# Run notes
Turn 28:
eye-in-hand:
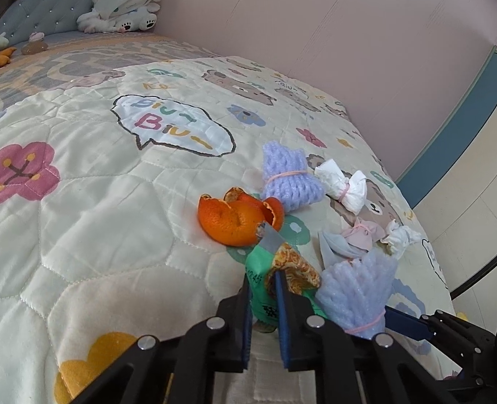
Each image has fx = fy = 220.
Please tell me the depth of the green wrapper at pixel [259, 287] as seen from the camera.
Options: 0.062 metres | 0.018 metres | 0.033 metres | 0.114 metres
0.114 metres

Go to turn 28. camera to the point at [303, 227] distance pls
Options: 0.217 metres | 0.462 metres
0.217 metres

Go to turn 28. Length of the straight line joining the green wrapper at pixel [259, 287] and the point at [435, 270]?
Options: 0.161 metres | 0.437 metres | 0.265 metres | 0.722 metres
0.437 metres

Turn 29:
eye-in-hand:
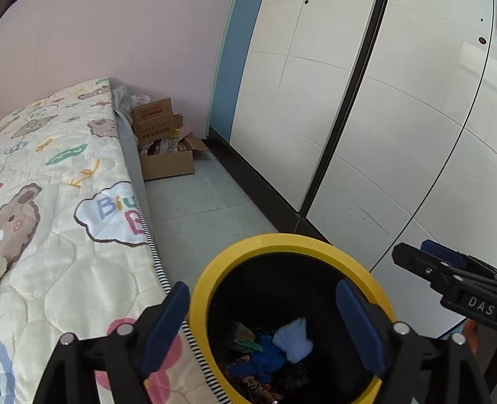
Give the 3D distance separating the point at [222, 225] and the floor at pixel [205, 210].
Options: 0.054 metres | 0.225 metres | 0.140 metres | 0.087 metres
0.140 metres

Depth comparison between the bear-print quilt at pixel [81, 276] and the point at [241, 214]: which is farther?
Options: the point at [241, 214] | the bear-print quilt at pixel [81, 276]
the point at [241, 214]

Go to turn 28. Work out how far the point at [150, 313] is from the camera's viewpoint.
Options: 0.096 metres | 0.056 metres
0.096 metres

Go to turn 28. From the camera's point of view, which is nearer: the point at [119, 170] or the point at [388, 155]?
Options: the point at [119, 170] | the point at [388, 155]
the point at [119, 170]

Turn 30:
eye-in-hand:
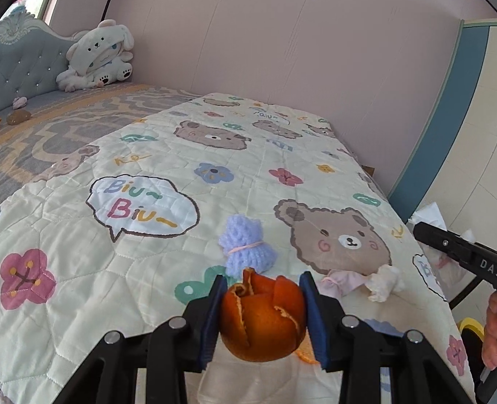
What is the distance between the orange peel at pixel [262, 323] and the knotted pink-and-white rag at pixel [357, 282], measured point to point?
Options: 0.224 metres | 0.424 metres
0.224 metres

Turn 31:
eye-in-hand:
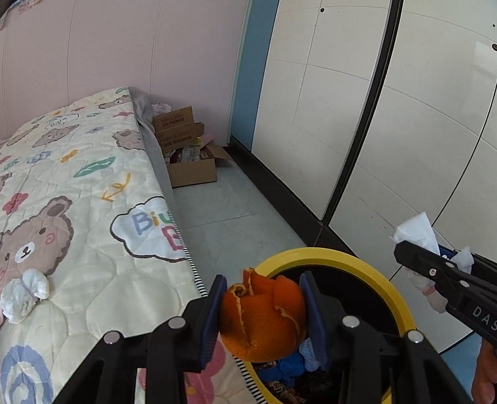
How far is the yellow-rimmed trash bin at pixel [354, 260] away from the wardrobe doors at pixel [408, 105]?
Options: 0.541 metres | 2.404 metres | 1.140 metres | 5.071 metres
0.541 metres

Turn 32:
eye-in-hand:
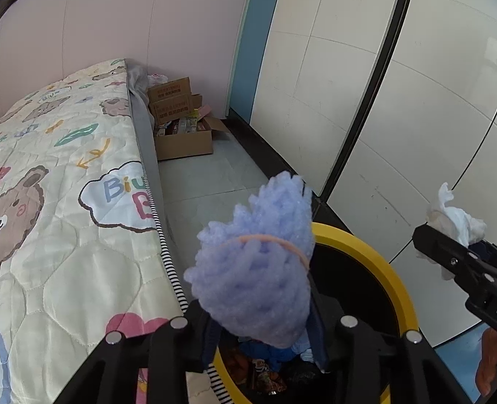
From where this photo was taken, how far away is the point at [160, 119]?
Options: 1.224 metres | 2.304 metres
1.224 metres

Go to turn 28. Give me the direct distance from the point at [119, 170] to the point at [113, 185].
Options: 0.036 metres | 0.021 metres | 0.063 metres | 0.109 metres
0.021 metres

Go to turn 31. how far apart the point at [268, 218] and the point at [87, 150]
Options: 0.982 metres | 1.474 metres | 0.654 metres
0.982 metres

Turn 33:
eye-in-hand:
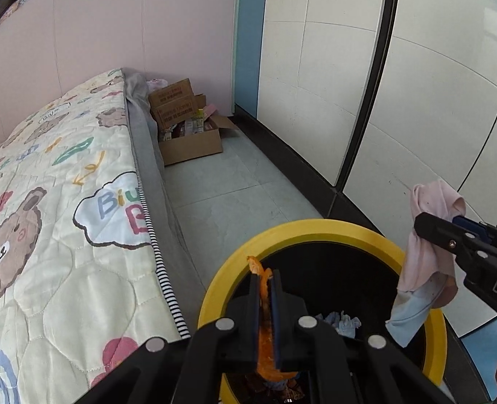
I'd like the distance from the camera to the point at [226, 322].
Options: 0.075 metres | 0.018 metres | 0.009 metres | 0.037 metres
0.075 metres

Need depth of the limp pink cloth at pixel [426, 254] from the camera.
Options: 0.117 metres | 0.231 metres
0.117 metres

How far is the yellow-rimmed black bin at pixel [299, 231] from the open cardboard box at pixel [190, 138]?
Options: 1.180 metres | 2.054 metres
1.180 metres

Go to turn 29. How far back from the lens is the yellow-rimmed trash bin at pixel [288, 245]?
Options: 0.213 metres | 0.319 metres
0.319 metres

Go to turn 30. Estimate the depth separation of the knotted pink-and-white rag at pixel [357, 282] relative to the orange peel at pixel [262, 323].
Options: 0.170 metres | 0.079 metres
0.170 metres

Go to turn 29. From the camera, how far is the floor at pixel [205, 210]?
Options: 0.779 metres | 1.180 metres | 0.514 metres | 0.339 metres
1.180 metres

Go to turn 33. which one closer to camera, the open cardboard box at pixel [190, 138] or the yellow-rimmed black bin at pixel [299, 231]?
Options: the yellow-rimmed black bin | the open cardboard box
the yellow-rimmed black bin

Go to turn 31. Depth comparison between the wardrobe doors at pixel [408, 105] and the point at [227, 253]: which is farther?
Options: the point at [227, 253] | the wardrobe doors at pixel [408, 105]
the point at [227, 253]

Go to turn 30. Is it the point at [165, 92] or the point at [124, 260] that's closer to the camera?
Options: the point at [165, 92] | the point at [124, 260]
the point at [124, 260]

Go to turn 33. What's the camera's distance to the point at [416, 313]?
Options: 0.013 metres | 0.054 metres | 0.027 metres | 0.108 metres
0.108 metres

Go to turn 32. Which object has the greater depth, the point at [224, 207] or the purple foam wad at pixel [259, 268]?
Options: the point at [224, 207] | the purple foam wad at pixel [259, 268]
the point at [224, 207]

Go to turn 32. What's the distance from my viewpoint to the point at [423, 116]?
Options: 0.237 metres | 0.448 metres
0.448 metres

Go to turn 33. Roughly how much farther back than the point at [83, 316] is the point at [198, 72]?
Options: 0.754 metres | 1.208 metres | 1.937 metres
1.208 metres

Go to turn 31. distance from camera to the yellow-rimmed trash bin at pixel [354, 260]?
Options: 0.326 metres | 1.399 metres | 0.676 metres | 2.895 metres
0.326 metres

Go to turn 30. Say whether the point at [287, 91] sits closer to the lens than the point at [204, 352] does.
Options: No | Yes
No

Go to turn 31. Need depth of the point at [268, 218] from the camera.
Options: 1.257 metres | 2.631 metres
1.257 metres

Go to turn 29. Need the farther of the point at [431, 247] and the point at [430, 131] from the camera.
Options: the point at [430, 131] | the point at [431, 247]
the point at [430, 131]

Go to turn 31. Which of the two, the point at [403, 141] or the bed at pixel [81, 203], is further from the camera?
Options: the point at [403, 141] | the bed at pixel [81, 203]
the point at [403, 141]

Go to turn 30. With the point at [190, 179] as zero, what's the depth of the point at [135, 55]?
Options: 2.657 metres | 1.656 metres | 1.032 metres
1.032 metres

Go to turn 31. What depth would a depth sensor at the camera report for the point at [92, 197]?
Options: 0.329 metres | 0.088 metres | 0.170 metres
0.329 metres

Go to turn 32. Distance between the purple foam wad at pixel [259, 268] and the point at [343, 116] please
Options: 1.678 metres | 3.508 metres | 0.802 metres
0.802 metres

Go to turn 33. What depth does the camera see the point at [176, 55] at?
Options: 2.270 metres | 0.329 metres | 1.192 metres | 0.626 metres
1.192 metres

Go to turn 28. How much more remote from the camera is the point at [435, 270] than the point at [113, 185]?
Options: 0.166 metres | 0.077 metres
0.166 metres

